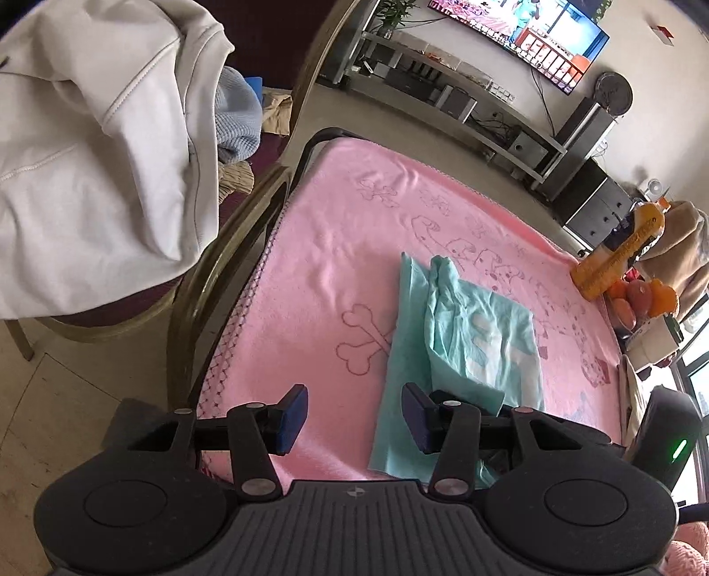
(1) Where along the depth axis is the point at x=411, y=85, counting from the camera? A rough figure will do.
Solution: ~1.80m
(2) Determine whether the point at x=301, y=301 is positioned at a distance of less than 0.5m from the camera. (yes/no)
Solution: yes
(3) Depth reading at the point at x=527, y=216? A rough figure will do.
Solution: ~1.85m
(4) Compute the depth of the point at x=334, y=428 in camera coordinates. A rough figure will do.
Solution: ~0.24m
